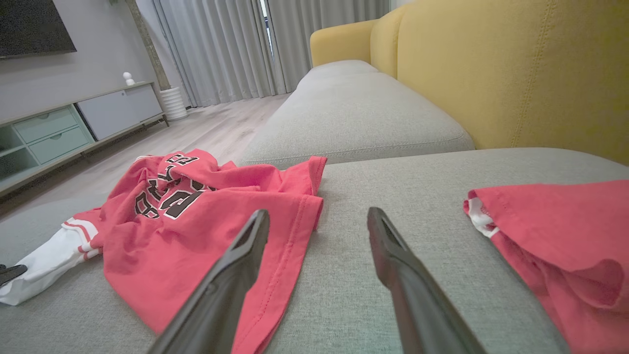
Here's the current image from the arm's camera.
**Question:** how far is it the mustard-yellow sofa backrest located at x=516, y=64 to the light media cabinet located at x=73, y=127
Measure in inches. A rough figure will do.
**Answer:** Approx. 100 inches.

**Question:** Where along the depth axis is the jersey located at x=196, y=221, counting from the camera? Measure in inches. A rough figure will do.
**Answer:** Approx. 9 inches.

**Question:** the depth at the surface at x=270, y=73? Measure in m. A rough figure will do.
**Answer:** Approx. 3.29 meters.

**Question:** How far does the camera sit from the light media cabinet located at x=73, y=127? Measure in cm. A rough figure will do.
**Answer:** Approx. 173 centimeters.

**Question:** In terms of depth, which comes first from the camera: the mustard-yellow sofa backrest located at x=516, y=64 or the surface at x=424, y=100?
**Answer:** The mustard-yellow sofa backrest located at x=516, y=64.

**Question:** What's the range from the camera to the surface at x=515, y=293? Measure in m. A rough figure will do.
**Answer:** Approx. 0.16 meters.

